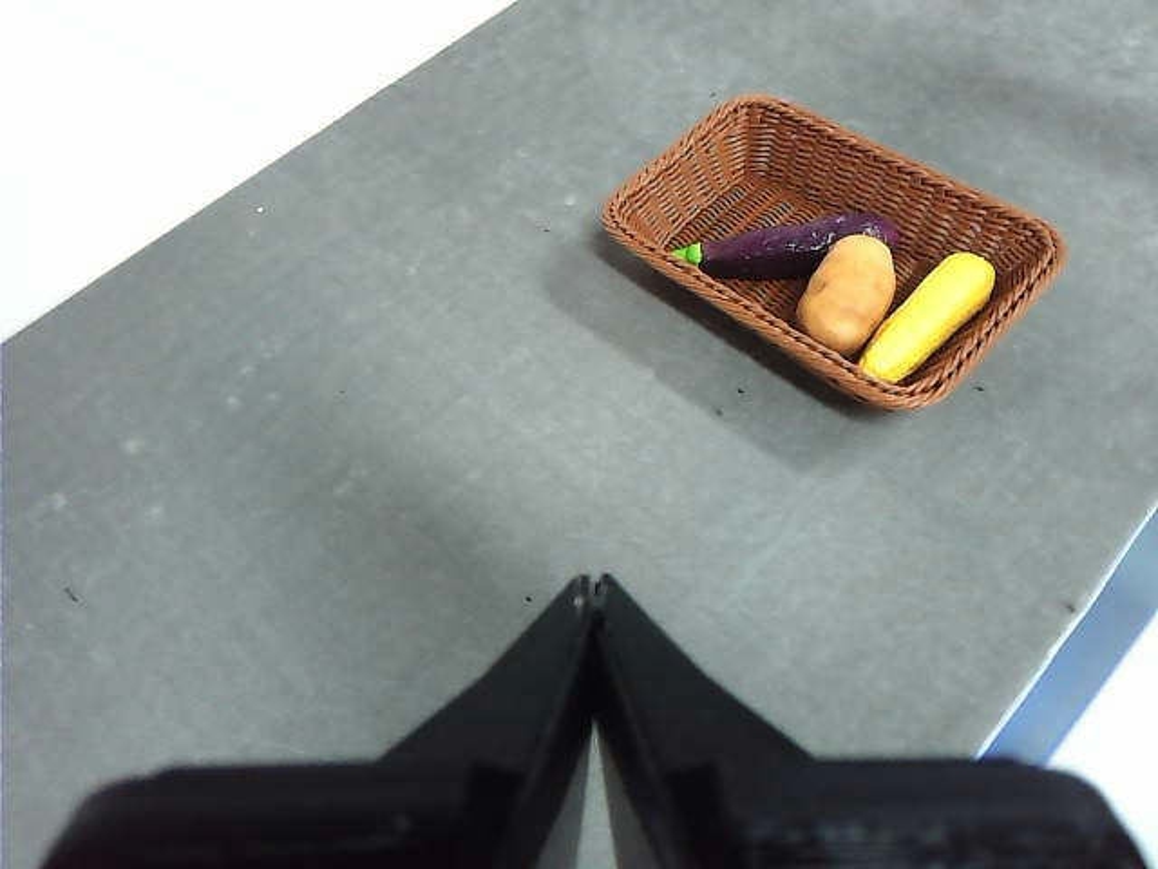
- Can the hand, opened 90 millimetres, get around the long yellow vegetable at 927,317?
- yes
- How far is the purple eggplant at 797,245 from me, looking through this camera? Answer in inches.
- 23.7 inches
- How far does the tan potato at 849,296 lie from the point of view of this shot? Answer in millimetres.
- 547 millimetres
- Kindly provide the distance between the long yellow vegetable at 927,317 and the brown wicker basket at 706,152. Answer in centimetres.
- 23.6 centimetres
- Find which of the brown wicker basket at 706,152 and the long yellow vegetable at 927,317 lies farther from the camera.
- the brown wicker basket
